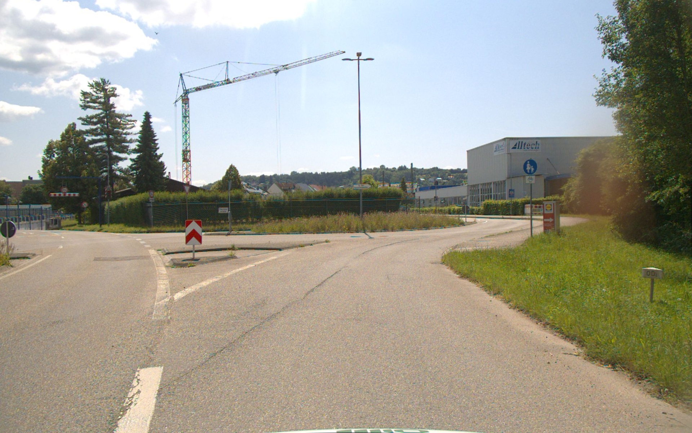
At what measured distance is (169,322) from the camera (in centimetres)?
833

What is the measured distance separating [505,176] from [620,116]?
6133cm

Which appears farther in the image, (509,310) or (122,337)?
(509,310)

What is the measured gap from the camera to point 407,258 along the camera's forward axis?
19331mm

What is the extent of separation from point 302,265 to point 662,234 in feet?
49.6

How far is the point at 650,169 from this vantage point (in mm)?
14309

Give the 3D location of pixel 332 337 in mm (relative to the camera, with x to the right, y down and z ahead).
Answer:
(-243, 1473, 7253)

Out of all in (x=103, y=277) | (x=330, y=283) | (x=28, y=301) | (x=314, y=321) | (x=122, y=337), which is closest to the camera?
(x=122, y=337)

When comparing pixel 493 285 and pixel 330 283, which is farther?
pixel 330 283

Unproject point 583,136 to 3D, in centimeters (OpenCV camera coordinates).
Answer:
(2965, -924, 7435)

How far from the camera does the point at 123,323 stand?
26.9 feet

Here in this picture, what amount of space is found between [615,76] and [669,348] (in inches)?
429

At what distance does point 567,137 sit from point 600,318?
2843 inches

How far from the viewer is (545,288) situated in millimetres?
10015

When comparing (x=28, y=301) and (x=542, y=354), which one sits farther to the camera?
(x=28, y=301)

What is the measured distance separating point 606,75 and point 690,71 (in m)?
2.06

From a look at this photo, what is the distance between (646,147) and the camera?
15280 millimetres

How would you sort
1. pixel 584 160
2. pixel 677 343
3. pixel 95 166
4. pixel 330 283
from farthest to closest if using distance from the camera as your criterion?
pixel 95 166 > pixel 584 160 > pixel 330 283 > pixel 677 343

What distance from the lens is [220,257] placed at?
63.0ft

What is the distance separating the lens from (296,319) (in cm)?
843

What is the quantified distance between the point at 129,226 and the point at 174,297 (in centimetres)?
4522

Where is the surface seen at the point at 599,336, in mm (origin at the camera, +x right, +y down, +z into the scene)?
(2747, 1305, 6458)

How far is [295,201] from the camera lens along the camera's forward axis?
148 ft
